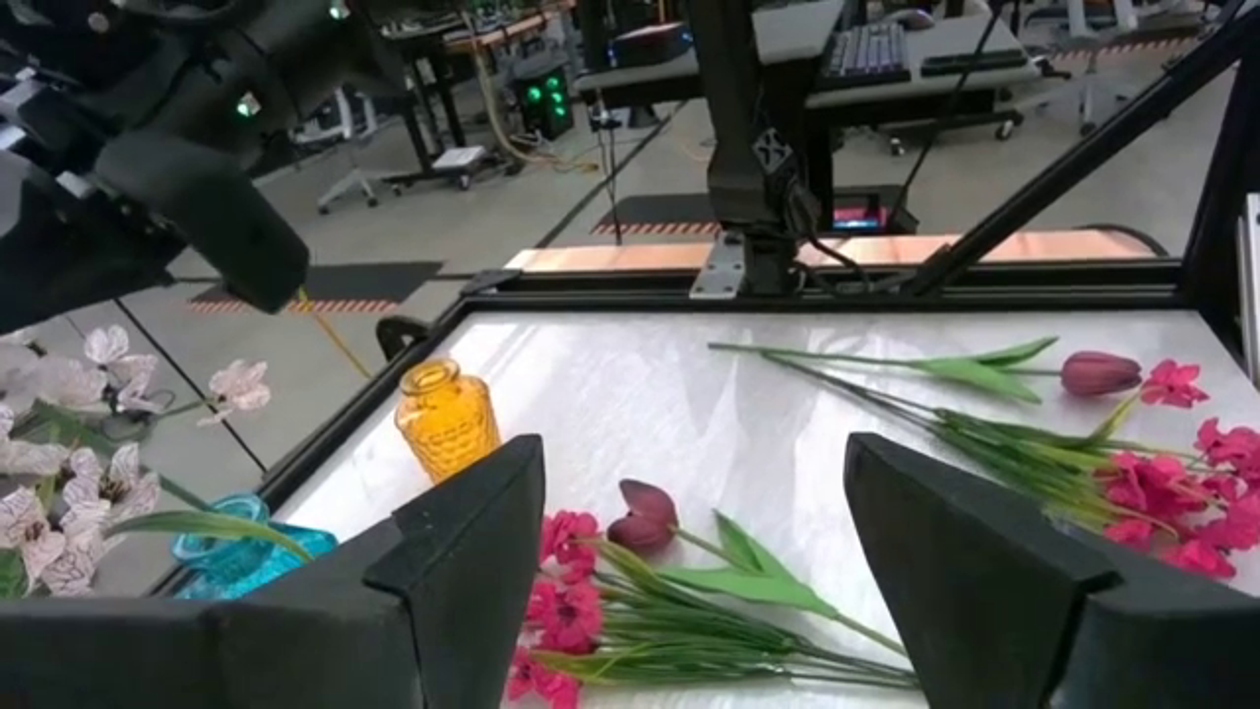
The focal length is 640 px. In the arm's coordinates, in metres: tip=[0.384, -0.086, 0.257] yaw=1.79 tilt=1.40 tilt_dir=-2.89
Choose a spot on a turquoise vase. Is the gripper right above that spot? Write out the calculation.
Turquoise vase: at (239, 564)
Going straight down, the gripper lands: below the image
Gap right in the image ≈ -0.249 m
Gap up in the image ≈ 0.152 m
Image right, in the arm's axes = (cos(yaw), sin(yaw)) = (cos(1.79), sin(1.79)) = (-0.217, 0.976)
Image up, in the arm's axes = (-sin(yaw), cos(yaw)) = (-0.976, -0.217)
Move = gap right * image right + gap up * image up = -0.249 * (-0.217, 0.976) + 0.152 * (-0.976, -0.217) = (-0.094, -0.276) m
Goal = tip + move = (0.384, -0.086) + (-0.094, -0.276) = (0.290, -0.362) m
Length of the move = sqrt((-0.094)^2 + (-0.276)^2) = 0.292 m
Lined up (within 0.02 m)? 0.292 >= 0.02, so no
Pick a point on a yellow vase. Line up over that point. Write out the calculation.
Yellow vase: at (443, 416)
Going straight down, the gripper lands: below the image
Gap right in the image ≈ -0.186 m
Gap up in the image ≈ 0.314 m
Image right, in the arm's axes = (cos(yaw), sin(yaw)) = (cos(1.79), sin(1.79)) = (-0.217, 0.976)
Image up, in the arm's axes = (-sin(yaw), cos(yaw)) = (-0.976, -0.217)
Move = gap right * image right + gap up * image up = -0.186 * (-0.217, 0.976) + 0.314 * (-0.976, -0.217) = (-0.266, -0.250) m
Goal = tip + move = (0.384, -0.086) + (-0.266, -0.250) = (0.118, -0.336) m
Length of the move = sqrt((-0.266)^2 + (-0.250)^2) = 0.365 m
Lined up before moving (within 0.02 m)? 0.365 >= 0.02, so no
